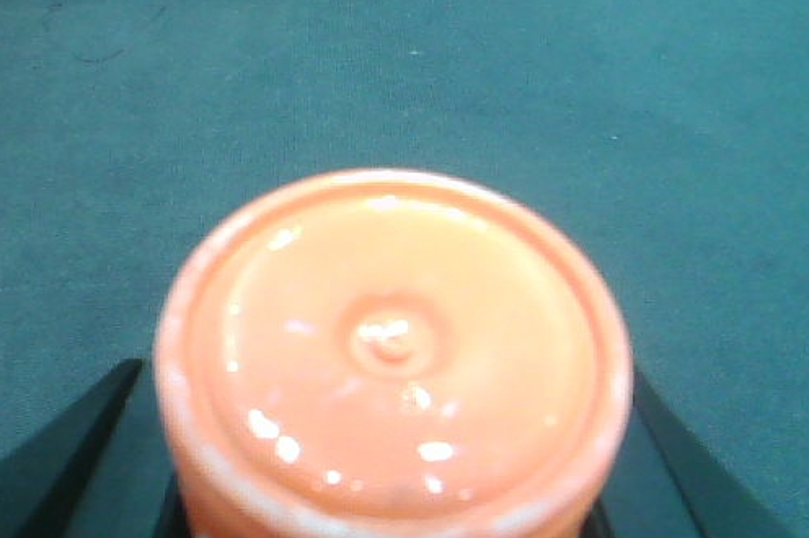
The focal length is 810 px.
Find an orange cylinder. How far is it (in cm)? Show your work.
Position in the image: (393, 361)
Edge pixels: (159, 388), (630, 388)
Size in the image = 630 - 159 = 471 px
Actual size ≈ 4.7 cm
Distance from the camera = focal length * actual size / size in the image = 810 * 4.7 / 471 = 8.1 cm
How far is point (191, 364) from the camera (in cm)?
8.2
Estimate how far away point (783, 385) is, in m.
0.435
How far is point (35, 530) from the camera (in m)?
0.076
